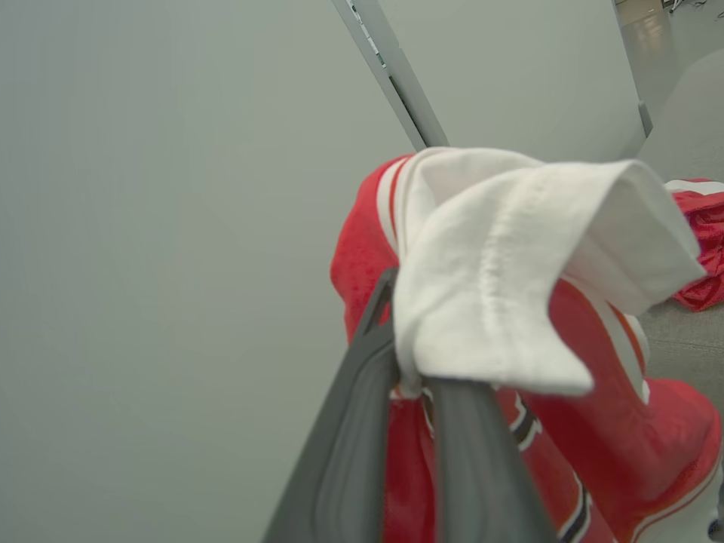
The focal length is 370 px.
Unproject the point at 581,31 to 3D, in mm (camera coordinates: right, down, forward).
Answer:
(615, -680, 932)

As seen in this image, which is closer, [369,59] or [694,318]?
[694,318]

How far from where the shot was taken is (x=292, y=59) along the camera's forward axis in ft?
1.722

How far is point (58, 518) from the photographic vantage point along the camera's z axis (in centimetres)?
43.3

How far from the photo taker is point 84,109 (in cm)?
40.5

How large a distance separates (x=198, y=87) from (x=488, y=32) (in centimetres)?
62.2

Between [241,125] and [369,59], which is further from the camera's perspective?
[369,59]

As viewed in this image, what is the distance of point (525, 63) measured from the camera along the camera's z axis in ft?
2.680

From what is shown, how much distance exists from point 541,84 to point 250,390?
3.068 feet

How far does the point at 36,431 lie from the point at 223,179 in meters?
0.349

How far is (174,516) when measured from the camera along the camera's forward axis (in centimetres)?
50.1

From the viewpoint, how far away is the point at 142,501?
480 mm

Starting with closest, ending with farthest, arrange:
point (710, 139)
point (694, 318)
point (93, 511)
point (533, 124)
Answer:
point (694, 318), point (93, 511), point (710, 139), point (533, 124)

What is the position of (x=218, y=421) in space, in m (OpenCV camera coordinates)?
(-0.195, 0.205, 0.524)

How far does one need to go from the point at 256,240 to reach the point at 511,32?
74.6 centimetres

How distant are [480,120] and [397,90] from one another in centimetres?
21.7

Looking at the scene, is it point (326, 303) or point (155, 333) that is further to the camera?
point (326, 303)

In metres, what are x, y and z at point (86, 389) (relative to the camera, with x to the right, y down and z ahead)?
(-0.309, 0.133, 0.436)

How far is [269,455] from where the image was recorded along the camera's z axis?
0.565 meters

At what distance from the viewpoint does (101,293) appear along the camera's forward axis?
17.16 inches

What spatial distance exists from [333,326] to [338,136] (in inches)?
12.09

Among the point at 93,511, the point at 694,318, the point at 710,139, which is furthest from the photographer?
the point at 710,139

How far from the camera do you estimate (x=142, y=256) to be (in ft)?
1.488
